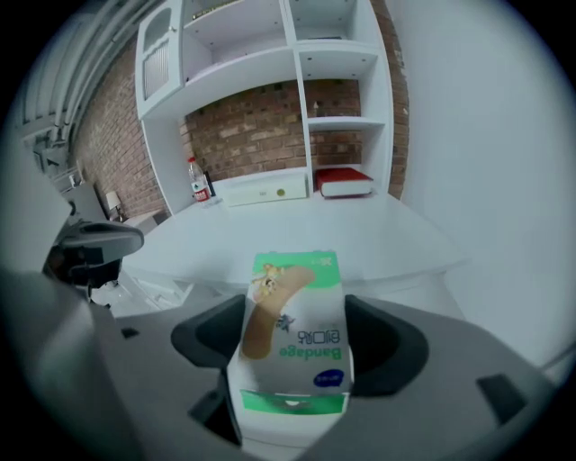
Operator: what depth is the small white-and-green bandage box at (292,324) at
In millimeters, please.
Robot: 76 mm
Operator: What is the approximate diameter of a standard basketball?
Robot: A standard basketball is approximately 24 centimetres in diameter.
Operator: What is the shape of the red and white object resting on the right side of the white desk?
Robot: A rectangular block
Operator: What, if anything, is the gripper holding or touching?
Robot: A white and green bandage box
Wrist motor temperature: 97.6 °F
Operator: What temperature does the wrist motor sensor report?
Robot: 97.6 °F
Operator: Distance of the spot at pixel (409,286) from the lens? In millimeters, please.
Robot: 201 mm
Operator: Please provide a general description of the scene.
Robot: The view shows a white desk with white shelving above it, set against a brick wall with a plain pale wall to the right. A bottle with a red cap, a long pale box-like object and a red and white object rest on the desk. Part of a gripper is visible in the foreground.
